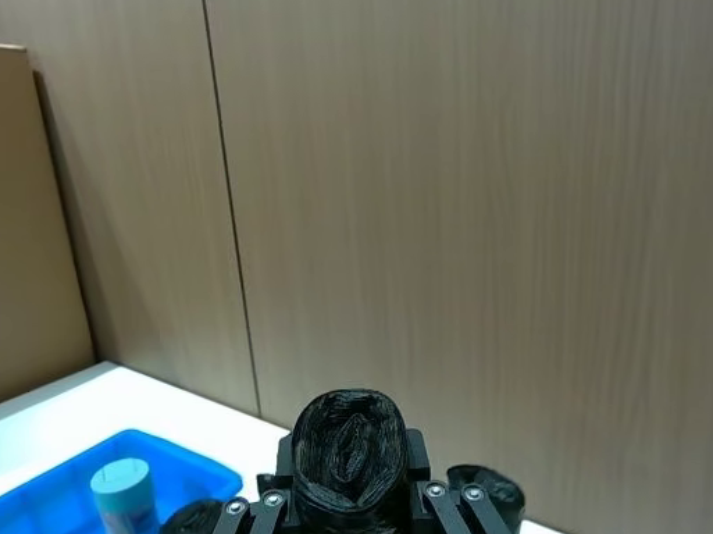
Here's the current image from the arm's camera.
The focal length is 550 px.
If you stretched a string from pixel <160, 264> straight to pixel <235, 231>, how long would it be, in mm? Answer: Measured in 3D, the distance from pixel <160, 264> to pixel <235, 231> is 175 millimetres.
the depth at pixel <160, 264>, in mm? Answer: Measured from the camera, pixel <160, 264> is 757 millimetres away.
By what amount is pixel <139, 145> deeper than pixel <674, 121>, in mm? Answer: Pixel <139, 145> sits deeper in the scene than pixel <674, 121>, by 356 millimetres.
